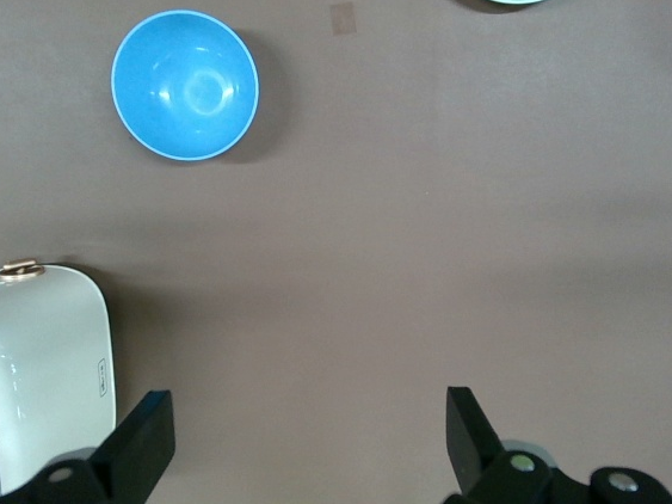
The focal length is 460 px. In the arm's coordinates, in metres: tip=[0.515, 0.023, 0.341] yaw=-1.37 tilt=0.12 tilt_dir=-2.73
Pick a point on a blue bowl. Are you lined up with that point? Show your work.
Blue bowl: at (185, 77)
Where the gripper would land: (324, 215)
Gap right in the picture ≈ -0.136 m
Gap up in the picture ≈ 0.148 m
Picture right, in the arm's axes = (cos(yaw), sin(yaw)) = (cos(-1.37), sin(-1.37)) = (0.199, -0.980)
Picture up, in the arm's axes = (-sin(yaw), cos(yaw)) = (0.980, 0.199)
Move = gap right * picture right + gap up * picture up = -0.136 * (0.199, -0.980) + 0.148 * (0.980, 0.199) = (0.118, 0.163) m
New position = tip + move = (0.515, 0.023) + (0.118, 0.163) = (0.633, 0.186) m
Distance to move = sqrt(0.118^2 + 0.163^2) = 0.201 m
Lined up (within 0.02 m)? 0.201 >= 0.02, so no
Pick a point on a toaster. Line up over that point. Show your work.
Toaster: at (34, 345)
Where the gripper would land: (324, 215)
Gap right in the picture ≈ -0.245 m
Gap up in the picture ≈ -0.080 m
Picture right, in the arm's axes = (cos(yaw), sin(yaw)) = (cos(-1.37), sin(-1.37)) = (0.199, -0.980)
Picture up, in the arm's axes = (-sin(yaw), cos(yaw)) = (0.980, 0.199)
Move = gap right * picture right + gap up * picture up = -0.245 * (0.199, -0.980) + (-0.080) * (0.980, 0.199) = (-0.127, 0.224) m
New position = tip + move = (0.515, 0.023) + (-0.127, 0.224) = (0.388, 0.247) m
Distance to move = sqrt((-0.127)^2 + 0.224^2) = 0.257 m
Lined up before the move (within 0.02 m)? 0.257 >= 0.02, so no
